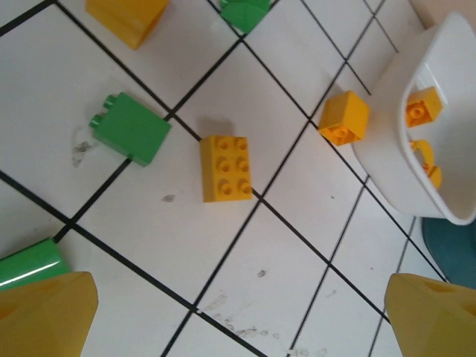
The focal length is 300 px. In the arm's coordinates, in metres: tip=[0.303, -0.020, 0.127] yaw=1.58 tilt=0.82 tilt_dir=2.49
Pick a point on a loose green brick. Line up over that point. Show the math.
Loose green brick: at (132, 128)
Going straight down, the gripper lands at: (141, 256)
Offset right in the picture ≈ -0.013 m
Offset up in the picture ≈ 0.080 m
Picture right, in the arm's axes = (cos(yaw), sin(yaw)) = (cos(1.58), sin(1.58)) = (-0.009, 1.000)
Picture up, in the arm's axes = (-sin(yaw), cos(yaw)) = (-1.000, -0.009)
Move = offset right * picture right + offset up * picture up = -0.013 * (-0.009, 1.000) + 0.080 * (-1.000, -0.009) = (-0.080, -0.014) m
Target = tip + move = (0.303, -0.020) + (-0.080, -0.014) = (0.223, -0.034) m
Distance to move = sqrt((-0.080)^2 + (-0.014)^2) = 0.081 m
Lined up to begin with (within 0.02 m)? 0.081 >= 0.02, so no
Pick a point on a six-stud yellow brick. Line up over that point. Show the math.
Six-stud yellow brick: at (227, 169)
Going straight down, the gripper lands at: (141, 256)
Offset right in the picture ≈ 0.052 m
Offset up in the picture ≈ 0.060 m
Picture right, in the arm's axes = (cos(yaw), sin(yaw)) = (cos(1.58), sin(1.58)) = (-0.009, 1.000)
Picture up, in the arm's axes = (-sin(yaw), cos(yaw)) = (-1.000, -0.009)
Move = offset right * picture right + offset up * picture up = 0.052 * (-0.009, 1.000) + 0.060 * (-1.000, -0.009) = (-0.060, 0.051) m
Target = tip + move = (0.303, -0.020) + (-0.060, 0.051) = (0.243, 0.031) m
Distance to move = sqrt((-0.060)^2 + 0.051^2) = 0.079 m
Lined up to begin with (within 0.02 m)? 0.079 >= 0.02, so no
